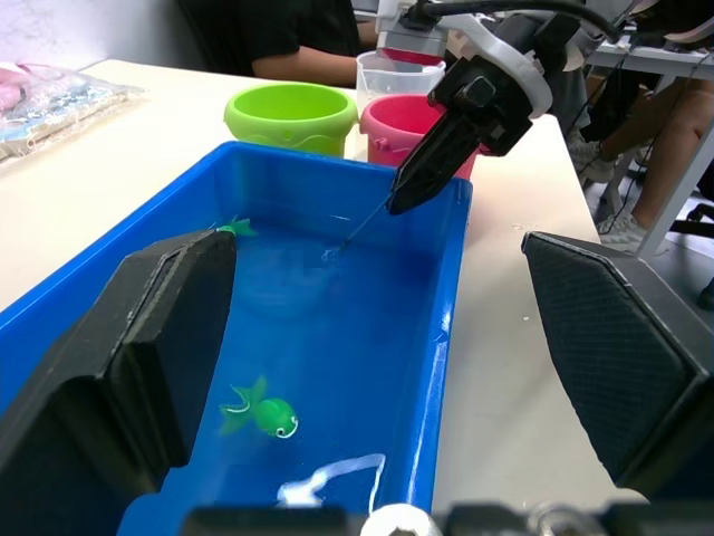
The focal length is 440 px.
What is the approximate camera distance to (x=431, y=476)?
0.482ft

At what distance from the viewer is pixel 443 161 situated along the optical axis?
0.26m

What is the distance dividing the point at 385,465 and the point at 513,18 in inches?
9.69

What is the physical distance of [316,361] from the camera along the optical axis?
254 millimetres

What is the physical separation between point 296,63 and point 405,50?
728 millimetres

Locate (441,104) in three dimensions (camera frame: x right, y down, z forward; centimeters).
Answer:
(4.9, -9.3, 25.5)

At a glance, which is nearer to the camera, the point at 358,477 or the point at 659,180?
the point at 358,477

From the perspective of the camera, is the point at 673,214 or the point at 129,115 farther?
the point at 673,214

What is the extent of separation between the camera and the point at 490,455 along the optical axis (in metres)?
0.22

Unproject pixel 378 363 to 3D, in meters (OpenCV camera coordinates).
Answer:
(0.013, 0.058, 0.256)

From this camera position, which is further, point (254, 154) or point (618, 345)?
point (254, 154)

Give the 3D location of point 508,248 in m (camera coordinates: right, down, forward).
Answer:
(0.129, -0.014, 0.375)

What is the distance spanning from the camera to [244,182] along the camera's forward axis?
348 mm

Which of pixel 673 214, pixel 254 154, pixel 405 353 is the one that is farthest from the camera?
pixel 673 214

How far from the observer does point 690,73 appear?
100.0 cm

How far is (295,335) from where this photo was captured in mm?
271

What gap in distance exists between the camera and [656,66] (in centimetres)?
101.1

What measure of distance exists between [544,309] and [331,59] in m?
0.95

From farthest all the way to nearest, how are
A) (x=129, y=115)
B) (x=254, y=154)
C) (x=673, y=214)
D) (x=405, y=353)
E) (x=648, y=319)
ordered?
(x=673, y=214) > (x=129, y=115) > (x=254, y=154) > (x=405, y=353) > (x=648, y=319)

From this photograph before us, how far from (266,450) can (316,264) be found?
151 mm

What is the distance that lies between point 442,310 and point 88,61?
0.81 m

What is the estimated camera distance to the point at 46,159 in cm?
47.6

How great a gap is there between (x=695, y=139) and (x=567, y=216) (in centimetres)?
102.8
